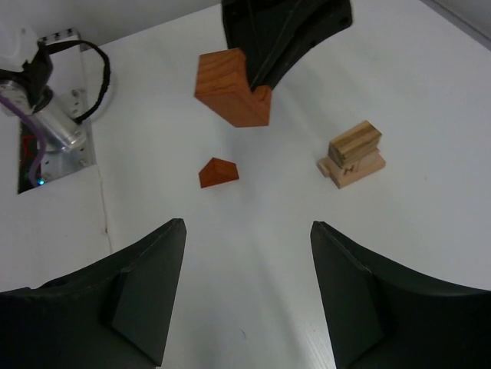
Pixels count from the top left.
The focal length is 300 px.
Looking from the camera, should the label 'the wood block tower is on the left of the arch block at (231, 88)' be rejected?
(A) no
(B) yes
(B)
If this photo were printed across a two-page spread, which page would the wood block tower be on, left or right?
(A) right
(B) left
(A)
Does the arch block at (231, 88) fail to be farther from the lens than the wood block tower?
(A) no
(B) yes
(B)
